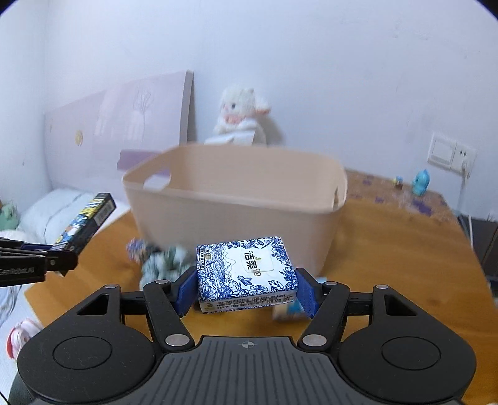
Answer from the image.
(1) To grasp the blue-and-white tissue pack at column 241, row 274, what opening width is needed?
a: 3 cm b: 6 cm c: 11 cm
Solution: b
